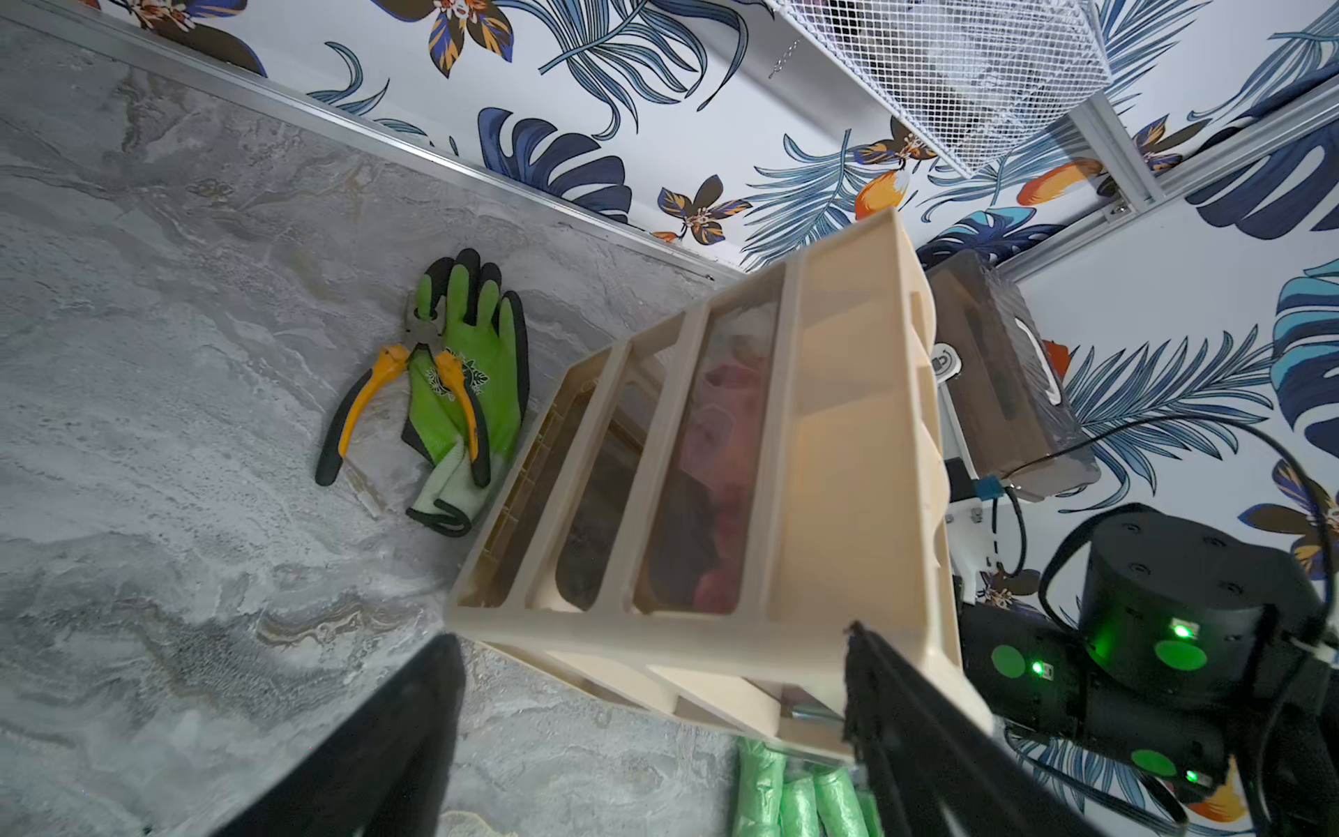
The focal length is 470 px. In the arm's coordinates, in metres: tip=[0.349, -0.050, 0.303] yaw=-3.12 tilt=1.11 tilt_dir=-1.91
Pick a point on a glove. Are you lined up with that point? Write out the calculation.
Glove: at (485, 315)
Going straight down, the gripper lands at: (402, 680)
Offset right in the image ≈ -0.001 m
Offset up in the image ≈ 0.265 m
Image right, in the arm's axes = (cos(yaw), sin(yaw)) = (cos(-3.12), sin(-3.12)) = (-1.000, -0.022)
Image up, in the arm's axes = (-sin(yaw), cos(yaw)) = (0.022, -1.000)
Move = offset right * image right + offset up * image up = -0.001 * (-1.000, -0.022) + 0.265 * (0.022, -1.000) = (0.007, -0.265) m
Target = tip + move = (0.349, -0.050) + (0.007, -0.265) = (0.356, -0.315) m
Distance to move = sqrt(0.007^2 + (-0.265)^2) = 0.265 m
Lined up (within 0.02 m)? 0.265 >= 0.02, so no
